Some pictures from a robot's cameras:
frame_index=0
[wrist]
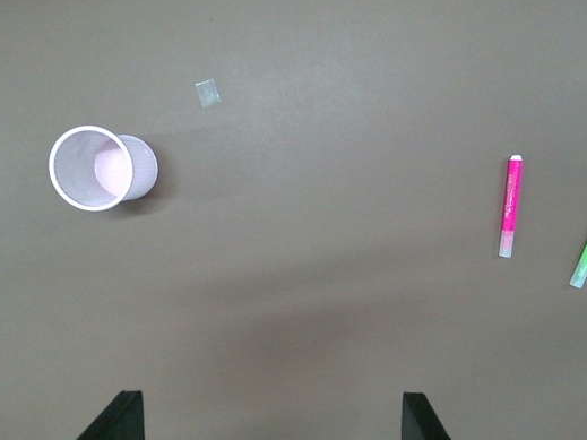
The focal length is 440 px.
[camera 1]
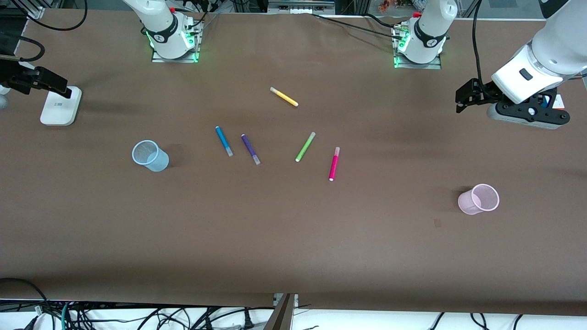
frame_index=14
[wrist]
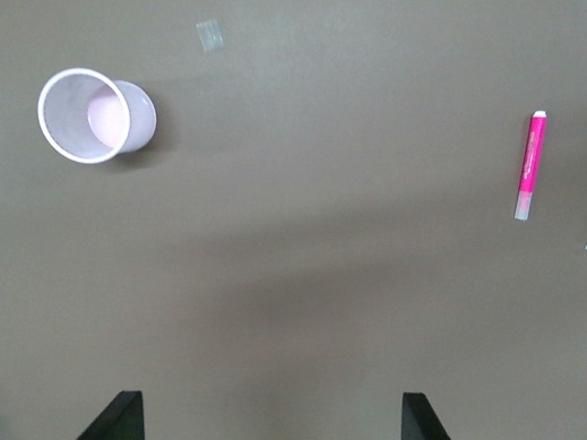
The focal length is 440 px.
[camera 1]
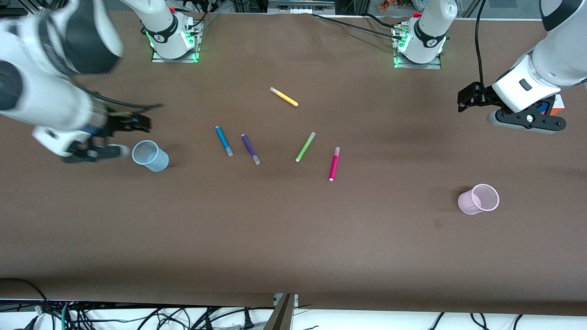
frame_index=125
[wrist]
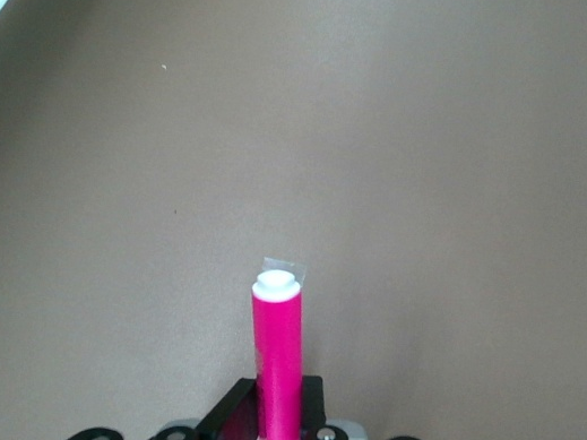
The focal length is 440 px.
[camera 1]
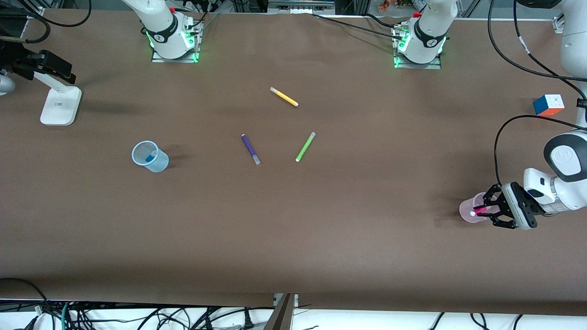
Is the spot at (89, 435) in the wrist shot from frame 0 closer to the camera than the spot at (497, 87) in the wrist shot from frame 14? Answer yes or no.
Yes
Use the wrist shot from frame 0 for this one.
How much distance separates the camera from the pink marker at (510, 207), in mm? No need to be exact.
560 mm
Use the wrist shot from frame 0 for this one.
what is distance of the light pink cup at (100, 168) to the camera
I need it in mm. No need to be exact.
558 mm
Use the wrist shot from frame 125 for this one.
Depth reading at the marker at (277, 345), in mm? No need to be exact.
132 mm
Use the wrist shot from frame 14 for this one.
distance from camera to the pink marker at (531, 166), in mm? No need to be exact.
531 mm
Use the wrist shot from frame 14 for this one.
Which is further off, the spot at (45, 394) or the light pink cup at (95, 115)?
The spot at (45, 394)
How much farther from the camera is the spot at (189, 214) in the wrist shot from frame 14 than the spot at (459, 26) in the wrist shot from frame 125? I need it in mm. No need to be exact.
175 mm
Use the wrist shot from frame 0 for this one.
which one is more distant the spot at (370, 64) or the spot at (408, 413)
The spot at (370, 64)
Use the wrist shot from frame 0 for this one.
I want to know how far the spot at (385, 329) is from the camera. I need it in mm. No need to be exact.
592 mm
